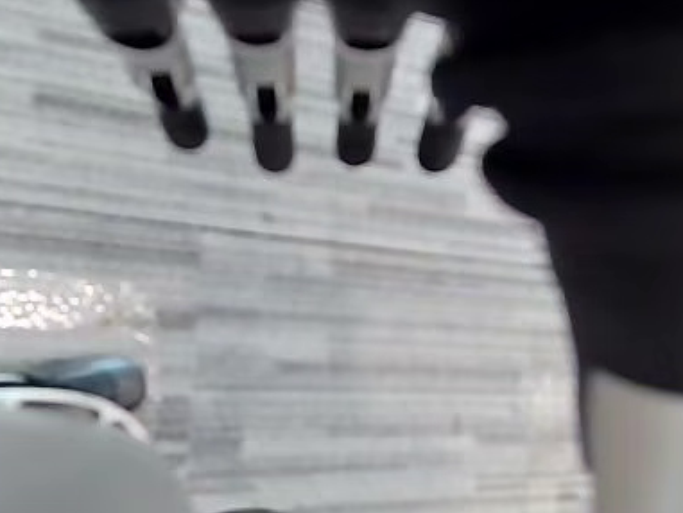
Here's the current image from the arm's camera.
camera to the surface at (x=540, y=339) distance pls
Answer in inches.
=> 30.0
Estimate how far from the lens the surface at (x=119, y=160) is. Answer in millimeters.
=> 584
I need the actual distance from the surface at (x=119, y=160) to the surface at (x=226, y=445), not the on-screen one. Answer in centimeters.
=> 33.6
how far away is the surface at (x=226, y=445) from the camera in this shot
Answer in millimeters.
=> 587
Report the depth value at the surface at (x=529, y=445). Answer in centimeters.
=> 73.6
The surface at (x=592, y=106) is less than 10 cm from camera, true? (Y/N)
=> Y
